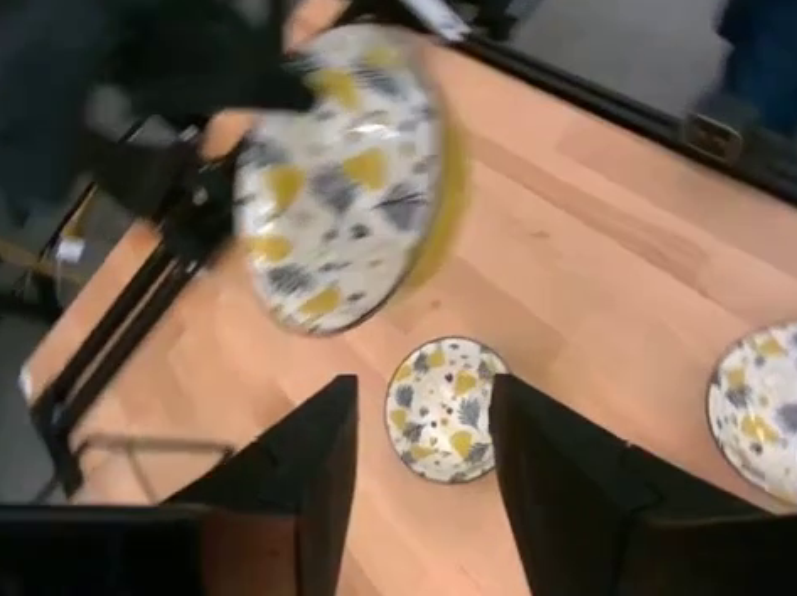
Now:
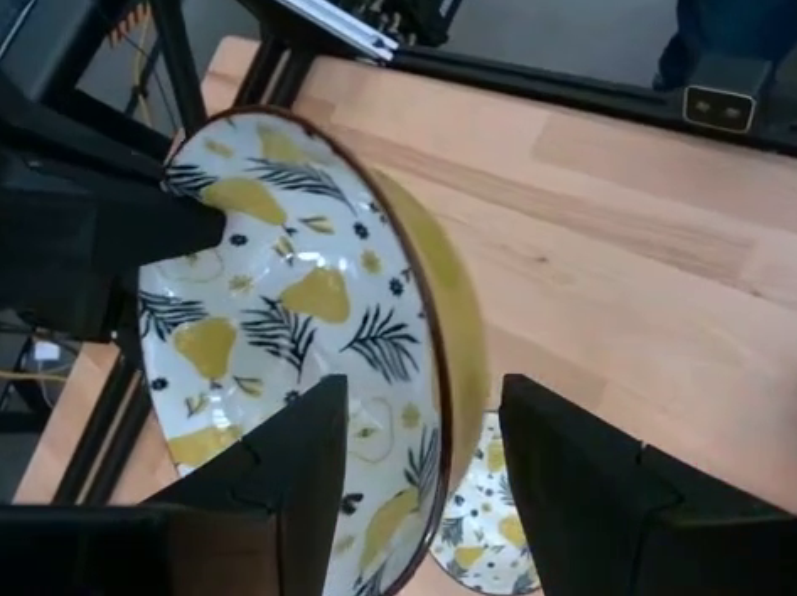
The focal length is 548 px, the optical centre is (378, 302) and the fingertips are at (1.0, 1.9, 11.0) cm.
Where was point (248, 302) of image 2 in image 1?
[320, 161]
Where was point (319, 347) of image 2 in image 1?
[359, 204]
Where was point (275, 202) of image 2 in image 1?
[356, 94]
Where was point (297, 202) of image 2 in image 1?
[372, 97]
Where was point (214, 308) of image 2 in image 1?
[298, 159]
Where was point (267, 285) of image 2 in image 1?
[334, 153]
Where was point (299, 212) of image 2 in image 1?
[370, 105]
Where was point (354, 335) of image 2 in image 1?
[383, 200]
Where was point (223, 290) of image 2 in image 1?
[305, 149]
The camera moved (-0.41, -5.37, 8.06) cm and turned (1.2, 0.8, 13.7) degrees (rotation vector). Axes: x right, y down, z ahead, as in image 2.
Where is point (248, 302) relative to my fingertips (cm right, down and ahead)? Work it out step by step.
Same point in image 1: (320, 161)
Lens distortion: small
With the camera's turn undone = (320, 161) rotated by (-1.2, -0.8, -13.7) degrees = (282, 191)
Parallax in y = 191 - 302 = -111 px
Pixels from centre = 191 - 302 = -111 px
Depth = (focal length * move down - pixels from centre * move ahead) / parallax = (548 * (-5.37) - (-111) * 8.06) / (-111) = (-2942.76 - (-894.66)) / (-111) = -2048.1 / (-111) = 18.5 cm
Right of the camera = (x - centre x) * depth / focal length = (248 - 378) * 18.5 / 548 = -4.4 cm
Down from the camera = (y - centre y) * depth / focal length = (302 - 302) * 18.5 / 548 = 0.0 cm
From the fingertips = (right, down, depth) - fingertips = (-4.4, 0.0, 18.5) - (1.0, 1.9, 11.0) = (-5.4, -1.9, 7.5) cm
Is that point where the fingertips would close? no
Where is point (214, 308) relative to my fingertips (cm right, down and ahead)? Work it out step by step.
Same point in image 1: (298, 159)
Lens distortion: small
With the camera's turn undone = (298, 159) rotated by (-1.2, -0.8, -13.7) degrees = (260, 195)
Parallax in y = 195 - 308 = -113 px
Pixels from centre = 195 - 302 = -107 px
Depth = (focal length * move down - pixels from centre * move ahead) / parallax = (548 * (-5.37) - (-107) * 8.06) / (-113) = (-2942.76 - (-862.42)) / (-113) = -2080.34 / (-113) = 18.4 cm
Right of the camera = (x - centre x) * depth / focal length = (214 - 378) * 18.4 / 548 = -5.5 cm
Down from the camera = (y - centre y) * depth / focal length = (308 - 302) * 18.4 / 548 = 0.2 cm
From the fingertips = (right, down, depth) - fingertips = (-5.5, 0.2, 18.4) - (1.0, 1.9, 11.0) = (-6.5, -1.7, 7.4) cm
Is that point where the fingertips would close? no
